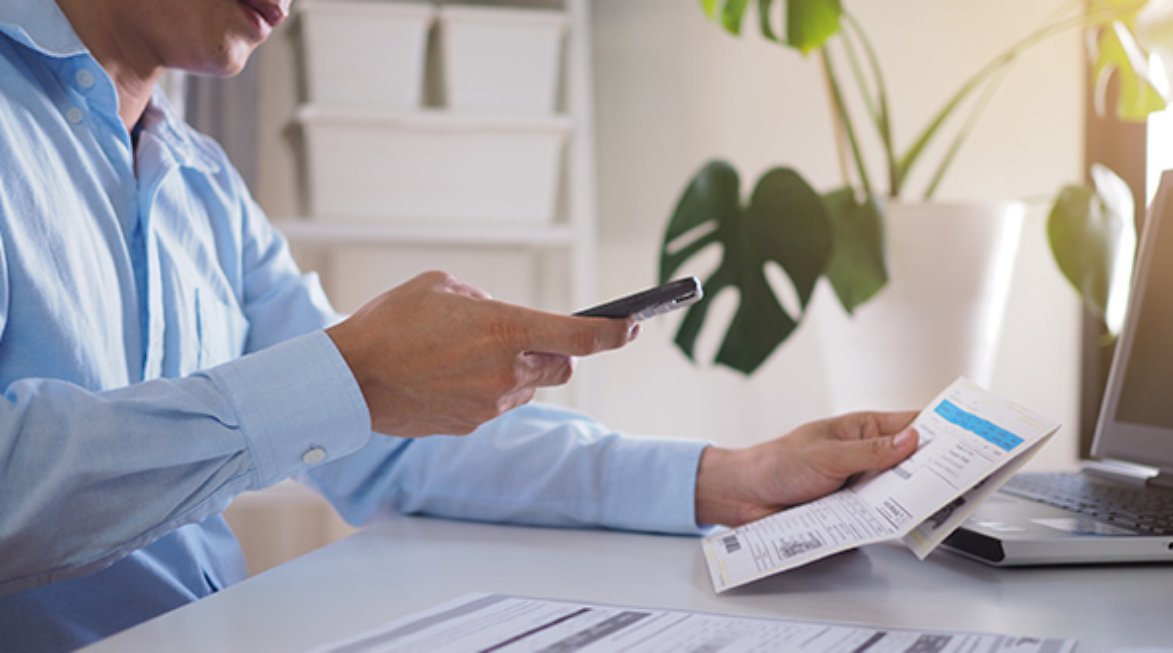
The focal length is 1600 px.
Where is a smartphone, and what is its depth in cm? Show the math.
Position in the image: (649, 301)
Endpoints: (576, 315), (701, 289)
Size in pixels = √((701 − 576)² + (315 − 289)²) = 128 px
Physical size ≈ 7.0 cm
Distance = focal length × physical size ÷ size in pixels = 1600 × 7.0 ÷ 128 = 87.5 cm
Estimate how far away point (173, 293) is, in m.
1.112
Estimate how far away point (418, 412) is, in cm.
91.4
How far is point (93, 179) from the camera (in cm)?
106.1
